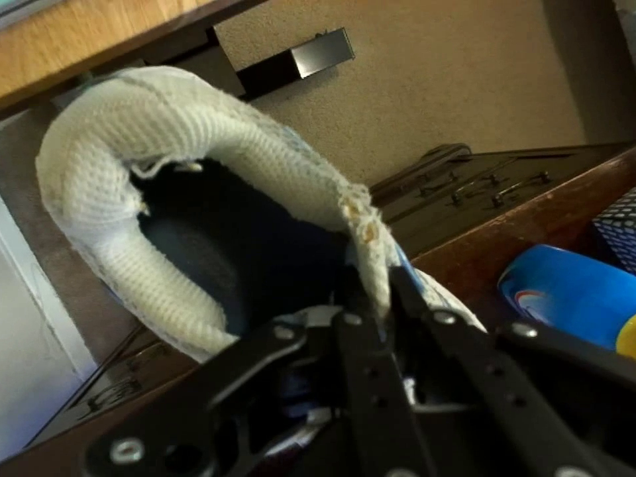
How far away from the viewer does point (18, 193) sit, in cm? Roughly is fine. 124 centimetres
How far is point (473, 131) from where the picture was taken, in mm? 1297 millimetres
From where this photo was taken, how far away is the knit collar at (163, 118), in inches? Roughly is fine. 5 inches
